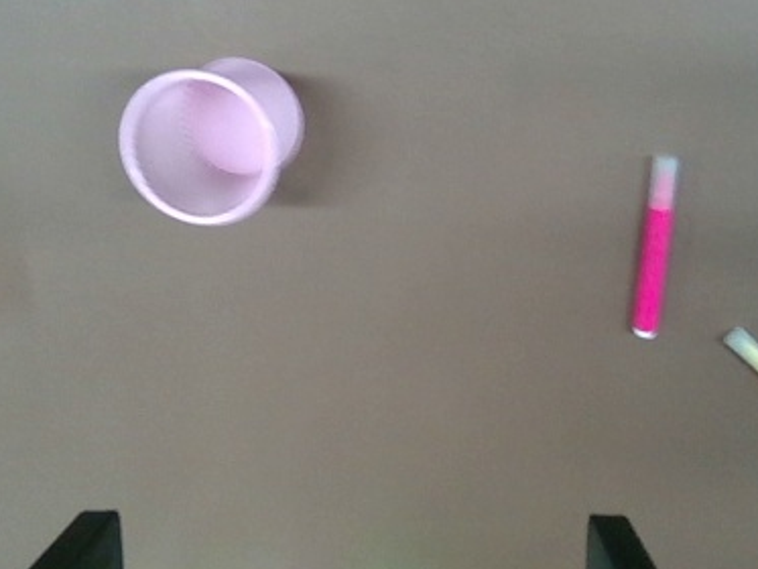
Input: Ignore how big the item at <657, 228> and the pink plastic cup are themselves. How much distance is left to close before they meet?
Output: 23.4 centimeters
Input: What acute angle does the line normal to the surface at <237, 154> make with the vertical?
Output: 3 deg
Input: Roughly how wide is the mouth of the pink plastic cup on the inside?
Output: 8.3 centimeters
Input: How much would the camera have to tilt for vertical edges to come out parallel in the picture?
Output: 67 deg
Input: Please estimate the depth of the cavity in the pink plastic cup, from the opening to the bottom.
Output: 9.4 centimeters
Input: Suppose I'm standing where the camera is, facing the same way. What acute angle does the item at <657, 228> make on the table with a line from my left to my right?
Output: 89 deg
